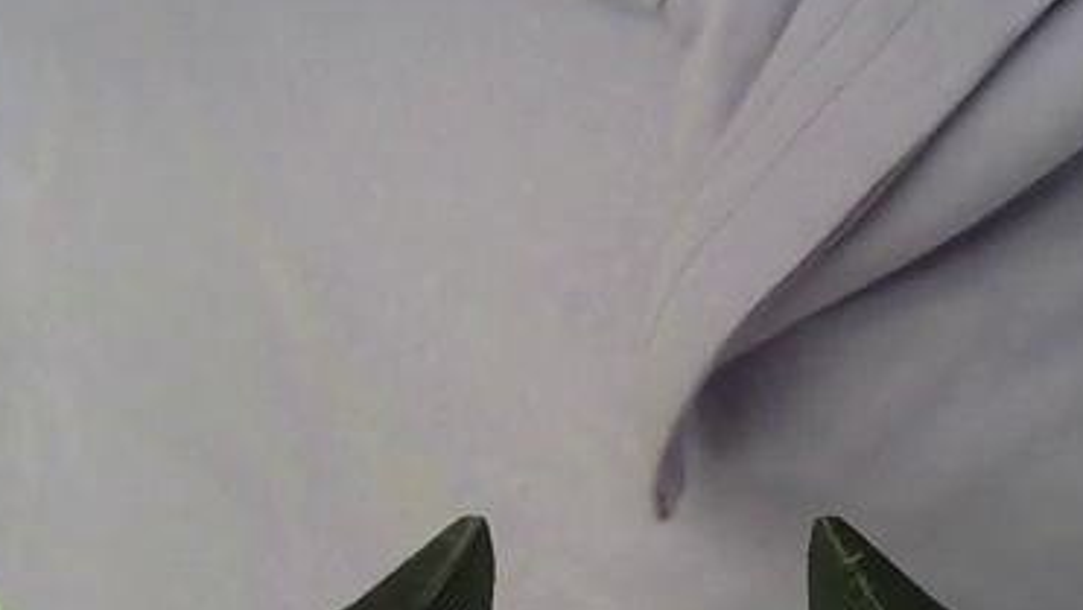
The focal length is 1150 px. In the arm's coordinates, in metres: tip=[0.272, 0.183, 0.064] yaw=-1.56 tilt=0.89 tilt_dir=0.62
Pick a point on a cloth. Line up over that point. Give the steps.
Cloth: pixel (996, 124)
Where the gripper would land: (827, 469)
Error right in the image ≈ 0.031 m
Error up in the image ≈ 0.054 m
Image right, in the arm's axes = (cos(yaw), sin(yaw)) = (cos(-1.56), sin(-1.56)) = (0.011, -1.000)
Image up, in the arm's axes = (-sin(yaw), cos(yaw)) = (1.000, 0.011)
Move = error right × image right + error up × image up = 0.031 × (0.011, -1.000) + 0.054 × (1.000, 0.011) = (0.054, -0.030) m
New position = tip + move = (0.272, 0.183) + (0.054, -0.030) = (0.326, 0.153) m
Length of the move = √(0.054² + (-0.030)²) = 0.062 m
Lined up before moving (within 0.02 m)? 0.062 ≥ 0.02, so no
